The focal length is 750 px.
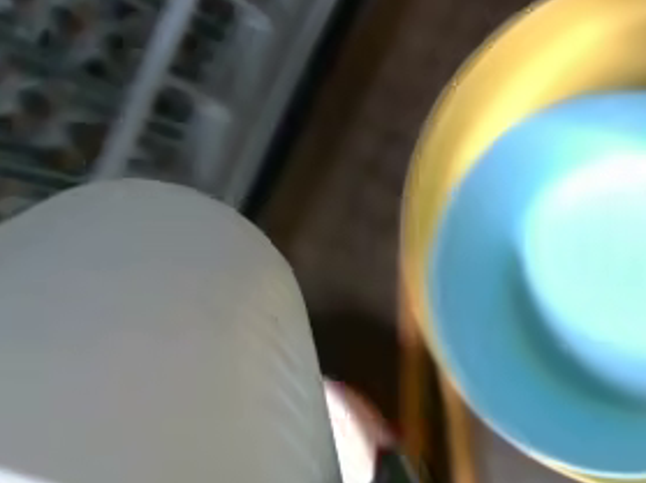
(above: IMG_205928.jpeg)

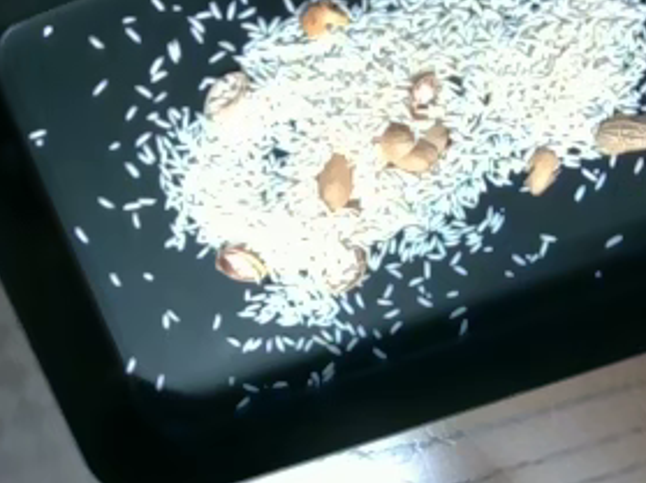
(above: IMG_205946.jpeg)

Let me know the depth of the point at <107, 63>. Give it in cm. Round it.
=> around 27 cm
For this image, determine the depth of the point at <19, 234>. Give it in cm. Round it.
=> around 27 cm
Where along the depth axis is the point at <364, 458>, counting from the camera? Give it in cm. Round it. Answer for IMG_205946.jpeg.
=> around 31 cm
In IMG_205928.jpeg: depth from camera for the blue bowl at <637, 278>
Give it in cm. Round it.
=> around 27 cm
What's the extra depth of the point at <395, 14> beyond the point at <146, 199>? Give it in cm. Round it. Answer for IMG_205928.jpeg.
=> around 22 cm
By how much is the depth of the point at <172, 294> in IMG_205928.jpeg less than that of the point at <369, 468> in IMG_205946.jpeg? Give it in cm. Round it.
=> 22 cm
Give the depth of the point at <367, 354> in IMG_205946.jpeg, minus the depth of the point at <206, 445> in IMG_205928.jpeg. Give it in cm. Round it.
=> 23 cm
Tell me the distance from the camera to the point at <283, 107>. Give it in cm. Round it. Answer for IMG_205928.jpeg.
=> around 33 cm
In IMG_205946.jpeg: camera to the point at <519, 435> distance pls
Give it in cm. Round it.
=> around 30 cm
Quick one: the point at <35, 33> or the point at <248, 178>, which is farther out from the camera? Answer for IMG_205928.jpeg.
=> the point at <35, 33>
